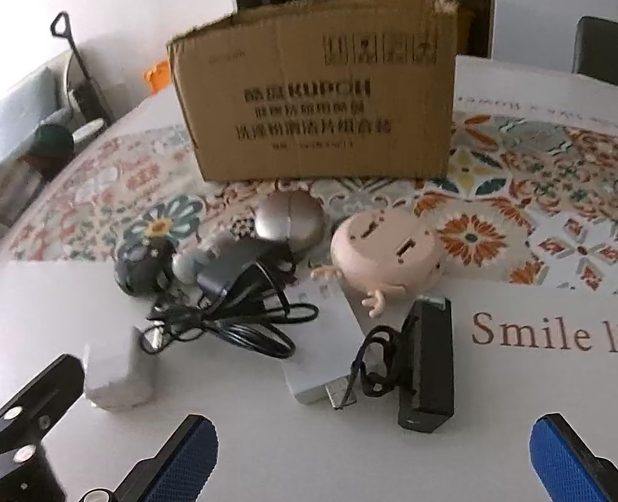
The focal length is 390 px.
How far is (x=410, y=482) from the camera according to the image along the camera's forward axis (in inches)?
6.11

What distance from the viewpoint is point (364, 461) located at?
16.8 centimetres

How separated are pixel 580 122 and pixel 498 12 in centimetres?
72.5

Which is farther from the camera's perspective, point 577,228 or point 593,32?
point 593,32

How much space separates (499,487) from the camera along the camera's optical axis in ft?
0.47

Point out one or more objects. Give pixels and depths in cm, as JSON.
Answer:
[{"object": "flat white box", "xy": [321, 354], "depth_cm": 20.1}, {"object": "patterned runner", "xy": [587, 204], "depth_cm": 28.0}, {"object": "black rectangular gadget", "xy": [428, 361], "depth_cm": 17.3}]

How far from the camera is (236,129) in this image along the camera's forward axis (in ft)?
1.07

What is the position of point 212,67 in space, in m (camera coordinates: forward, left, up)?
(0.286, 0.083, 0.151)

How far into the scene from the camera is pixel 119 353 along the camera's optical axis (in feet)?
0.70

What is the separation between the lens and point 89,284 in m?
0.32

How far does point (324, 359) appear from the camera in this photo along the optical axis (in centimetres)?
19.8

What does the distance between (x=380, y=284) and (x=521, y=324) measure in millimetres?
93

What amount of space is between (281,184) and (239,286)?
0.16m

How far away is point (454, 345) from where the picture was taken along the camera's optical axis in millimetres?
207

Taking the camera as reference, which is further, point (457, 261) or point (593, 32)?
point (593, 32)

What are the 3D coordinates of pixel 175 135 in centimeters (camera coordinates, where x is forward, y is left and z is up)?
(52.0, 19.6, 16.9)

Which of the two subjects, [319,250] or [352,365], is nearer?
[352,365]

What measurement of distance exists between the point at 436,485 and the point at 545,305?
0.14 m
